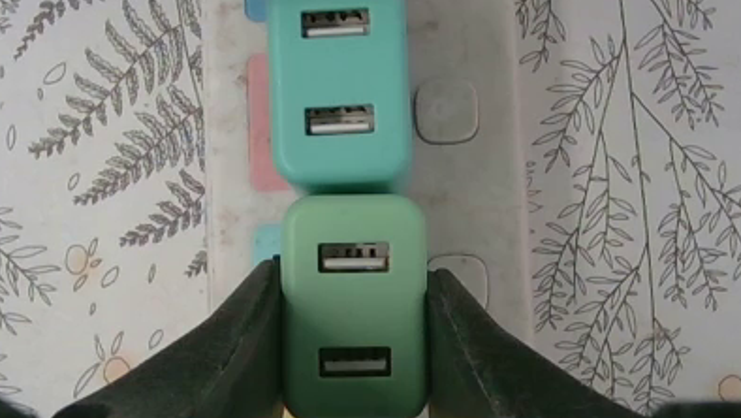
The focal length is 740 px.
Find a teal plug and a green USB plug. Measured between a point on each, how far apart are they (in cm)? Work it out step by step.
Teal plug: at (335, 78), depth ≈ 13.4 cm
Green USB plug: at (354, 309), depth ≈ 12.7 cm
Gap in the image plane ≈ 4.1 cm
Depth gap = 13.4 - 12.7 = 0.7 cm
Distance = sqrt(gap in the image plane^2 + depth gap^2) = sqrt(4.1^2 + 0.7^2) = 4.2 cm
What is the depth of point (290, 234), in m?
0.13
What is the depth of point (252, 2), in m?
0.18
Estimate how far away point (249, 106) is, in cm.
18.1
